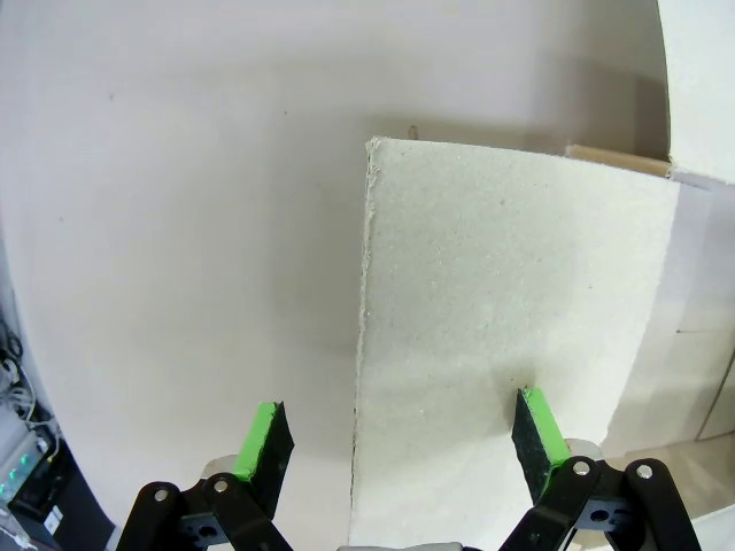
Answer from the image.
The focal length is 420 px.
Input: For this photo, is the point at <441, 463> or the point at <535, 439> closer to the camera?
Output: point at <535, 439>
Input: What's the spatial distance between the point at <535, 439> and the point at <154, 248>? Give it in meters. Number only.
Output: 0.244
Input: I need to know which of the point at <579, 362> and the point at <154, 248> is farther from the camera.
Output: point at <154, 248>
Input: What depth does the camera see the point at <441, 403> at? Give it in meters. Number only.
Output: 0.135
Input: Along the viewing direction, how far away is the point at <380, 300>? Give it in meters. Number only.
Output: 0.119
Input: How far off is the point at <526, 462> from whoever took this picture? Give it in meters. Number only.
Output: 0.122
Input: how far is the point at <441, 403> from the point at <526, 462> in real life
Give it in meters. Number only.
Output: 0.036
Input: What is the Euclidean distance between the point at <441, 463> and the point at <380, 300>? Give it in meters. Number only.
Output: 0.072
